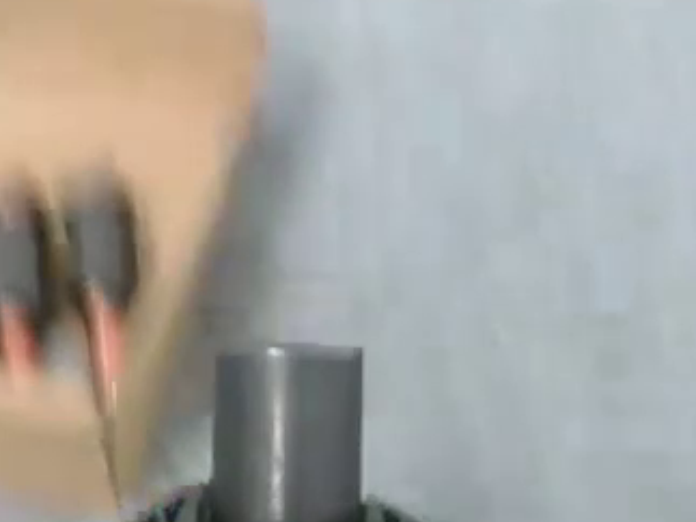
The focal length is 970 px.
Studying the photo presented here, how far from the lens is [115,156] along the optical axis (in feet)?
1.014

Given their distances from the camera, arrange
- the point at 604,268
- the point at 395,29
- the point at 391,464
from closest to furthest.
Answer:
the point at 391,464
the point at 604,268
the point at 395,29

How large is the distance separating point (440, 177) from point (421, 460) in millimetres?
107

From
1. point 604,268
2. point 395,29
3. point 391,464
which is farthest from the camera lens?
point 395,29

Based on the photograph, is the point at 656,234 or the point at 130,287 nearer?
the point at 130,287

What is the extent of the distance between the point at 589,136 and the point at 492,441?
0.129 m

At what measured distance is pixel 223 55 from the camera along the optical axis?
321 mm

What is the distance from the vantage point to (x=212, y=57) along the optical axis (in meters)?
0.322

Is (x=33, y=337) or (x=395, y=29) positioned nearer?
(x=33, y=337)

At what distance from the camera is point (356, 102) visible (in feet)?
1.067

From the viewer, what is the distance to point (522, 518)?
219mm

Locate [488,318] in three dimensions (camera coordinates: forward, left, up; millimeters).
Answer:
(263, -38, -15)

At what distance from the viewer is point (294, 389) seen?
0.387 feet

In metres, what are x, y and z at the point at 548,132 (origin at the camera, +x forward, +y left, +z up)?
(0.322, -0.065, 0.041)

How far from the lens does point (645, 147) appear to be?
0.317 meters

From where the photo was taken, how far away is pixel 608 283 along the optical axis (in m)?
0.274

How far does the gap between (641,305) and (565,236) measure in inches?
1.28

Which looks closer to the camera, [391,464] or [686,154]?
[391,464]

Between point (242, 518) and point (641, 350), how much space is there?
16.6 centimetres

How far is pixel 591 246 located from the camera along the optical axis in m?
0.286

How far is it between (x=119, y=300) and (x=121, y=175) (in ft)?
0.245

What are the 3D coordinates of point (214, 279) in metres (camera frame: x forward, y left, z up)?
(0.265, 0.037, -0.005)

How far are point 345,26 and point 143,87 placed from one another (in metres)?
0.074
